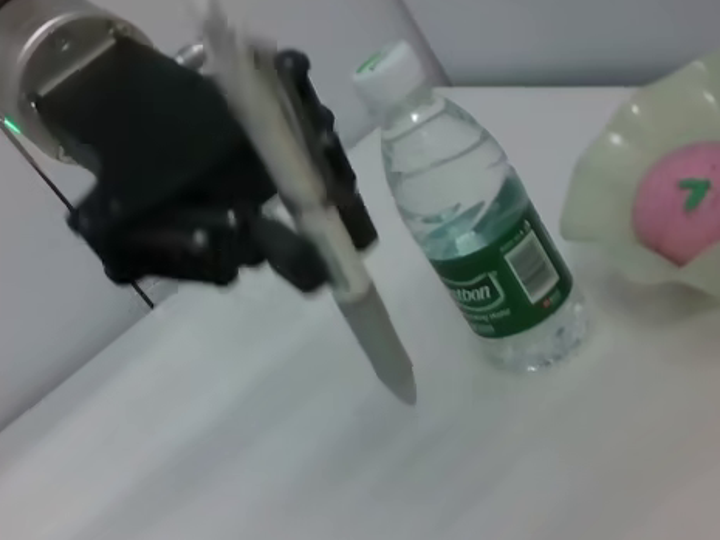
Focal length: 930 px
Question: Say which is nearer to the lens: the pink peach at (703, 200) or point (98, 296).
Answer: The pink peach at (703, 200), it seems.

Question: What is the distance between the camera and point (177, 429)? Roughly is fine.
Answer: Looks like 656 millimetres.

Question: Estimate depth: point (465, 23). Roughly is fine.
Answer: The depth is 858 millimetres.

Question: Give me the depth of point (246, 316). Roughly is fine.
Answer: 746 millimetres or so.

